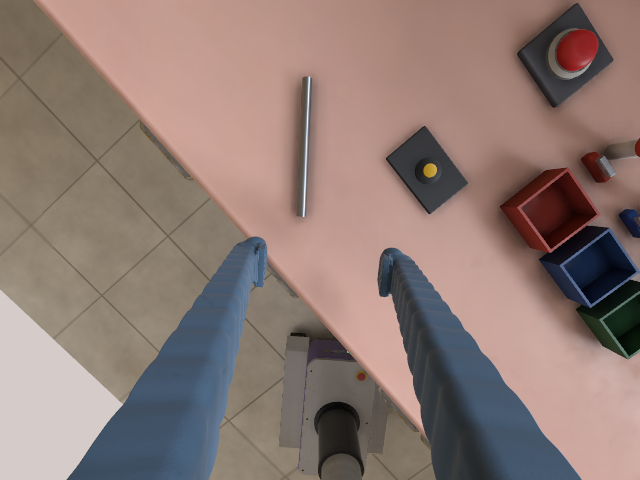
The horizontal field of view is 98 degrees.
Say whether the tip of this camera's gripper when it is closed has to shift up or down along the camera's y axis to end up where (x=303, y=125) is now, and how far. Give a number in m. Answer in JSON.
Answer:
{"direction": "up", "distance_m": 0.161}

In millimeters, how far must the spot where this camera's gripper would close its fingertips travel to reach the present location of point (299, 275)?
74

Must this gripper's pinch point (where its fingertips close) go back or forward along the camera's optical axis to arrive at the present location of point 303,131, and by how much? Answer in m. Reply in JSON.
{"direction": "forward", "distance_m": 0.026}

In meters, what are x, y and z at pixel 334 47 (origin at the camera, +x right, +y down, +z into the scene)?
(0.017, -0.224, 0.325)

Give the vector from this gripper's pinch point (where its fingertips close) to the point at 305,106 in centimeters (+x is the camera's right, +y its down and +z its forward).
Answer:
(-2.0, -18.2, 2.2)

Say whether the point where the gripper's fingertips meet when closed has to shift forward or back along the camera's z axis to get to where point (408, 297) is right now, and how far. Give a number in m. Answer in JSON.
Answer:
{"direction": "back", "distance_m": 0.126}

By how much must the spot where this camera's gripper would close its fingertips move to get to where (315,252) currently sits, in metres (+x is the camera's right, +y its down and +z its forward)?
(-0.009, -0.011, 0.060)

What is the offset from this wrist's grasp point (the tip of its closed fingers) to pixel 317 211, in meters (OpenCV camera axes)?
(-0.006, -0.063, 0.052)

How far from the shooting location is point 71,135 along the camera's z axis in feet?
4.075

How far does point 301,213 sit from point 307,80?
0.152 meters

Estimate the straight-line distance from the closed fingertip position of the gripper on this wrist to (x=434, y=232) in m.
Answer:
0.159

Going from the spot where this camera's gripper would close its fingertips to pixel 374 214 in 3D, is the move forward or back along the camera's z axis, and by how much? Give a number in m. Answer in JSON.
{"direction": "forward", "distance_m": 0.053}

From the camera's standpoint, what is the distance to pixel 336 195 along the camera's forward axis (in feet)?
1.150

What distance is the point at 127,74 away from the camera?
0.328 m

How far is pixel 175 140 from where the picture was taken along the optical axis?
0.339 m

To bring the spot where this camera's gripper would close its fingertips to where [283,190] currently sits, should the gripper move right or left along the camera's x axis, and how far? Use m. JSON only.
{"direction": "left", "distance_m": 0.049}

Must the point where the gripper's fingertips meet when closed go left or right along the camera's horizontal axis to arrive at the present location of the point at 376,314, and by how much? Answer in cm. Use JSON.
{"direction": "right", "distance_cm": 7.3}

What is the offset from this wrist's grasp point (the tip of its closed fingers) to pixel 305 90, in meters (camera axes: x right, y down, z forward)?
(-0.020, -0.199, 0.019)
